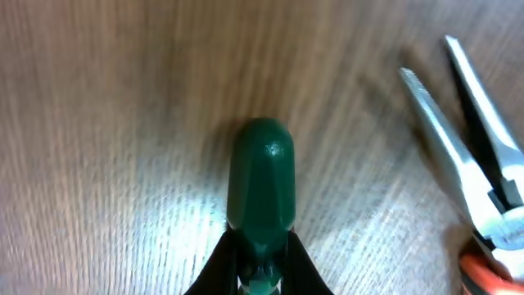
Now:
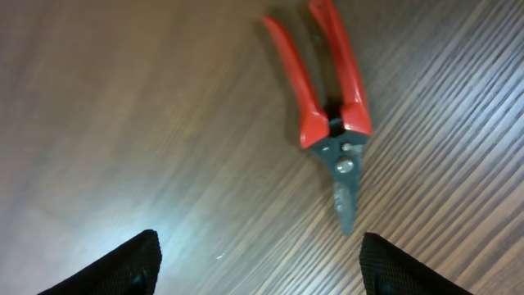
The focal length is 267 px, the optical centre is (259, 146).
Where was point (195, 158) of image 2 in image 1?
[378, 45]
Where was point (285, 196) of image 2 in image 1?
out of view
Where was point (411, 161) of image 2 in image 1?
out of view
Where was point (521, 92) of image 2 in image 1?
out of view
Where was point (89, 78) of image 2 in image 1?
out of view
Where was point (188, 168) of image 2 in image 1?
[363, 83]
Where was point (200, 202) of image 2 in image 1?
[409, 165]
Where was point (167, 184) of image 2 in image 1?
[311, 151]
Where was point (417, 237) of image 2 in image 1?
out of view
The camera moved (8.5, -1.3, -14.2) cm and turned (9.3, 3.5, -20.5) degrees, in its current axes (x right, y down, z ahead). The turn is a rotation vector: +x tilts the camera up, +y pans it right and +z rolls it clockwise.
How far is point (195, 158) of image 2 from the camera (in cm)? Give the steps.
Same point in image 1: (378, 45)
Lens distortion: small
Without the rotation = (378, 45) rotated by (-9.3, -3.5, 20.5) degrees = (374, 135)
Disparity in x = 374 - 195 = 179 px
Pixels from centre = 374 - 259 = 115 px
Depth = (focal length * move right - pixels from centre * move ahead) / disparity = (267 * 8.5 - 115 * (-14.2)) / 179 = (2269.5 - (-1633)) / 179 = 3902.5 / 179 = 21.8 cm
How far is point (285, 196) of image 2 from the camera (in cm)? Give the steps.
Same point in image 1: out of view, so can't triangulate
Estimated depth ≈ 21.7 cm
